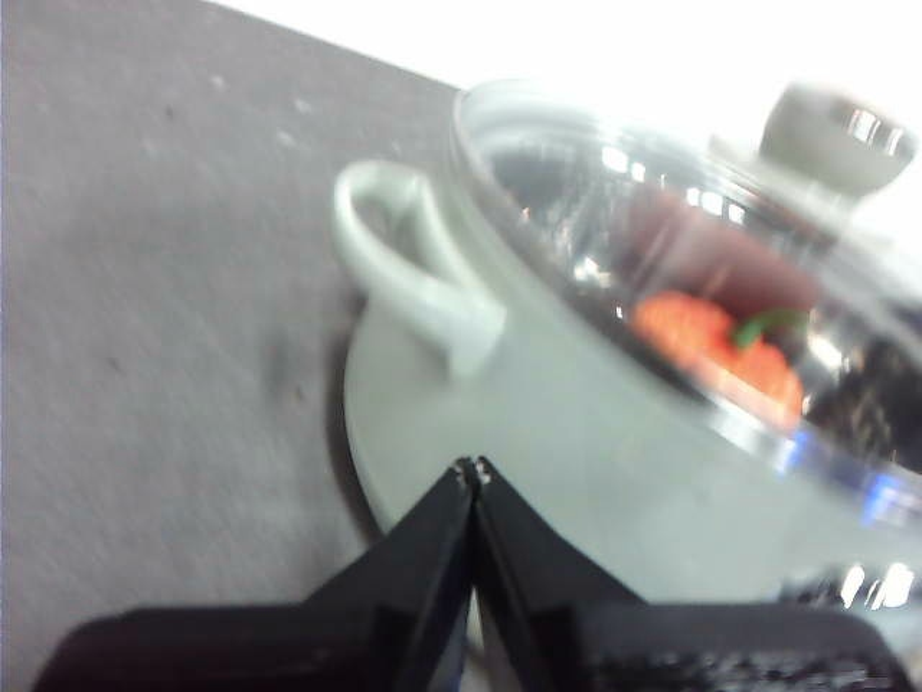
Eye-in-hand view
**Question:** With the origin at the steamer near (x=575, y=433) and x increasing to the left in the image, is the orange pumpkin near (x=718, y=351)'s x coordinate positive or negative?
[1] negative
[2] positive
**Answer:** [1] negative

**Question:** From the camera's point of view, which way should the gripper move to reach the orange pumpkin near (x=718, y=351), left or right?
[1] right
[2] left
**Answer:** [1] right

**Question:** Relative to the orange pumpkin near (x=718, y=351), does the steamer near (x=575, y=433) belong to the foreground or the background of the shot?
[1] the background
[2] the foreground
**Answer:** [2] the foreground

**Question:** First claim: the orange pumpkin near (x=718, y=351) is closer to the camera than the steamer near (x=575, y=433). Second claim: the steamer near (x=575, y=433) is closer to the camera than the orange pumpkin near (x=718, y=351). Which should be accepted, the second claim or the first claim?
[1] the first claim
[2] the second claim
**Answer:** [2] the second claim

